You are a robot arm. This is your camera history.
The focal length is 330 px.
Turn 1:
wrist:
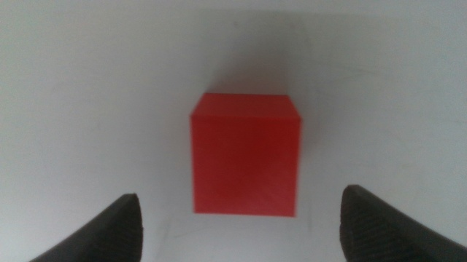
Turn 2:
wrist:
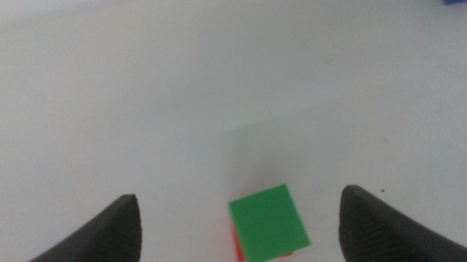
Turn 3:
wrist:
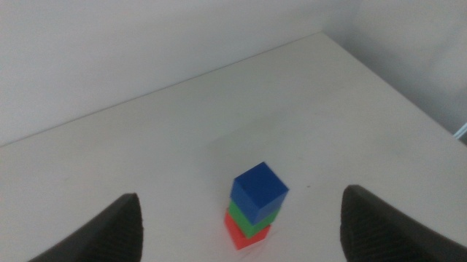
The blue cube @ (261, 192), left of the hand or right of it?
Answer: right
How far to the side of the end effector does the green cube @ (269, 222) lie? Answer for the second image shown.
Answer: right 21 mm
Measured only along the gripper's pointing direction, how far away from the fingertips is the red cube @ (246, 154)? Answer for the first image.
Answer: 28 mm
